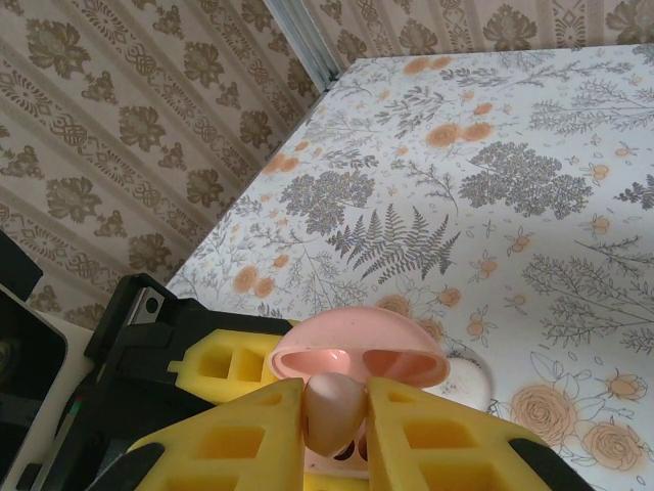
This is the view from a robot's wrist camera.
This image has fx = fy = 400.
From the lens, point [428, 94] is about 0.55m away.
Along the viewing axis, point [227, 39] lies beyond point [608, 161] by 0.29m.
Along the viewing axis, point [631, 140] lies beyond point [24, 432] by 0.25m.
Comparing point [292, 208] and point [76, 342], the more distant object is point [292, 208].
Between point [76, 342] and point [227, 39], the distance is 0.64m.
